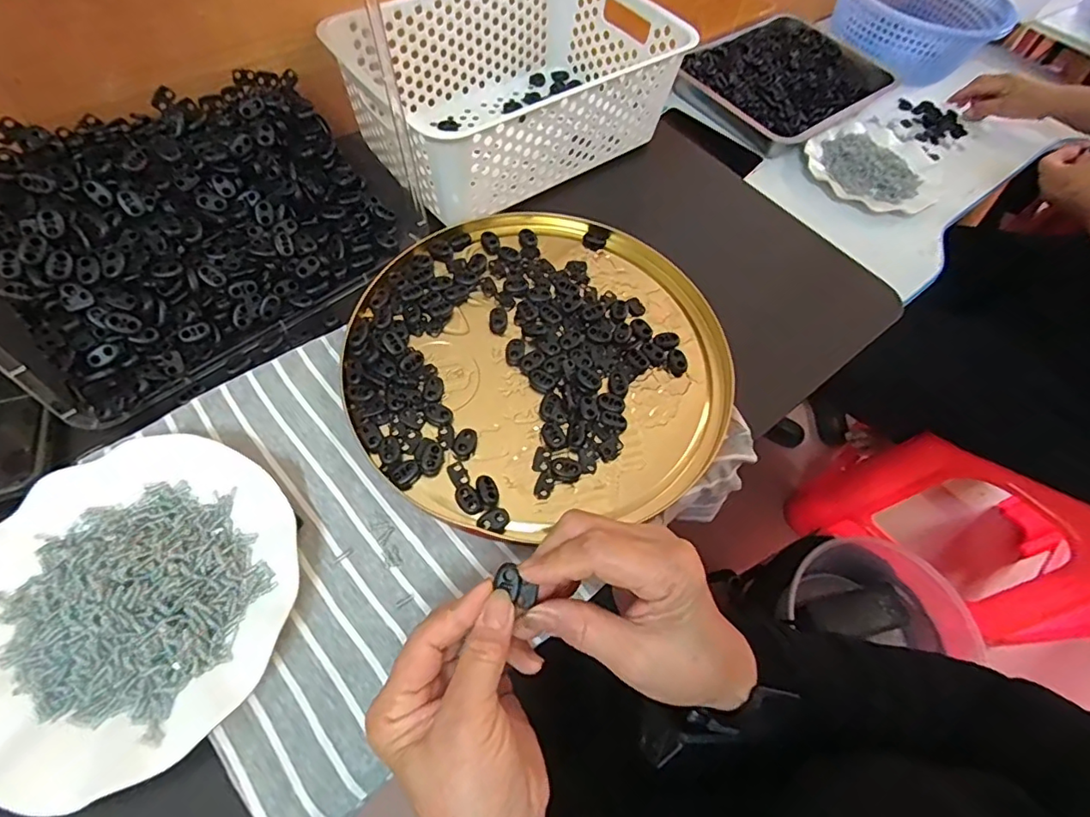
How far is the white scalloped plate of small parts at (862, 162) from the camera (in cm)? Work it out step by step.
Edges: (804, 146), (936, 197)
Actual size ≈ 19.4 cm
Apparent size = sqrt((936 - 804)^2 + (197 - 146)^2) = 142 px
Focal length ≈ 550 px
Distance = focal length * actual size / apparent size = 550 * 19.4 / 142 = 75.1 cm
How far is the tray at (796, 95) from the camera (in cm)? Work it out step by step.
Edges: (669, 107), (896, 83)
Actual size ≈ 34.9 cm
Apparent size = sqrt((896 - 669)^2 + (107 - 83)^2) = 228 px
Distance = focal length * actual size / apparent size = 550 * 34.9 / 228 = 84.2 cm
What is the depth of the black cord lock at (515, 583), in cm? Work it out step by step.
Edges: (497, 569), (536, 603)
Actual size ≈ 2.8 cm
Apparent size = sqrt((536 - 497)^2 + (603 - 569)^2) = 52 px
Distance = focal length * actual size / apparent size = 550 * 2.8 / 52 = 29.6 cm
